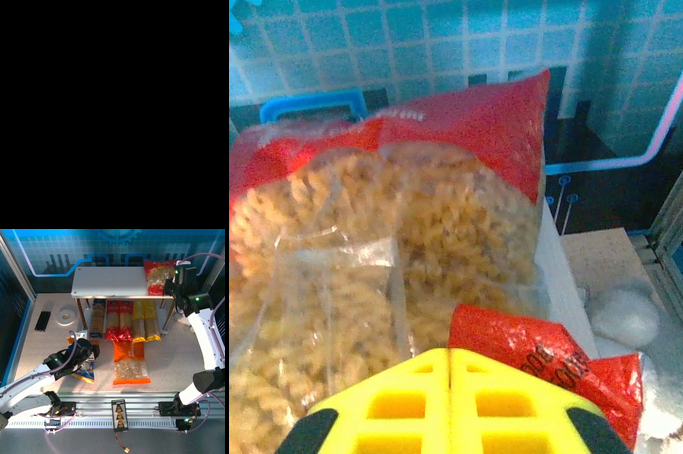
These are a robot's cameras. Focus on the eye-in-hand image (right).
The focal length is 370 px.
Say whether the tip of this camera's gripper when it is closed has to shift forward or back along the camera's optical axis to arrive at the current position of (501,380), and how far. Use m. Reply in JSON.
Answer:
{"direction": "back", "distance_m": 0.020}

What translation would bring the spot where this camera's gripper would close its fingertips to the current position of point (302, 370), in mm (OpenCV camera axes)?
(-45, 8, 17)

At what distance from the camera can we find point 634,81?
16.37 inches

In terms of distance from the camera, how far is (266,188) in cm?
14.1

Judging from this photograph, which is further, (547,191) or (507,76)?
(547,191)

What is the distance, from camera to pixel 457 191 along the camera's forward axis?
0.439ft

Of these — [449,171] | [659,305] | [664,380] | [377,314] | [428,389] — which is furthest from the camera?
[659,305]

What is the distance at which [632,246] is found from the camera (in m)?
0.602

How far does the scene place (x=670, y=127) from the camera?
0.469 m

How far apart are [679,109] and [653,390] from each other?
1.054 feet

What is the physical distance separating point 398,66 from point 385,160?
0.901 feet

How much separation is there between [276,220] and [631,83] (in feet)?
1.368

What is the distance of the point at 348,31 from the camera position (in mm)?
345

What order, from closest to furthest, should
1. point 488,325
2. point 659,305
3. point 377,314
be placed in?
1. point 488,325
2. point 377,314
3. point 659,305

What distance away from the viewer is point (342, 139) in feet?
0.493

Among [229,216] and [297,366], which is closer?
[297,366]

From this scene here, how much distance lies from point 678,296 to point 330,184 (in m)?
0.587

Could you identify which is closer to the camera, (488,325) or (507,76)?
(488,325)

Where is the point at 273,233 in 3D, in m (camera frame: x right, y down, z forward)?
(-0.066, 0.002, 0.133)

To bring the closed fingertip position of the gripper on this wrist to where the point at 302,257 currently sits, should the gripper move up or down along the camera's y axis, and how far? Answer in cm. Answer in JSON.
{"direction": "up", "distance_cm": 2.5}

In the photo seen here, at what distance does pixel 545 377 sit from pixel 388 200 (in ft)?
0.259

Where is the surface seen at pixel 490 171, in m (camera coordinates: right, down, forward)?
(0.013, -0.021, 0.142)

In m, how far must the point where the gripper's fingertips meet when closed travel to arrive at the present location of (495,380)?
0.023

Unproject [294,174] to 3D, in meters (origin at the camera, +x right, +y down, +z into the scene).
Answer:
(-0.064, -0.021, 0.144)

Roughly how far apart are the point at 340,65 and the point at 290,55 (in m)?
0.047

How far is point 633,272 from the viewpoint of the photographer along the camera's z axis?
1.872ft

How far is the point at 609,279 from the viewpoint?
0.563 m
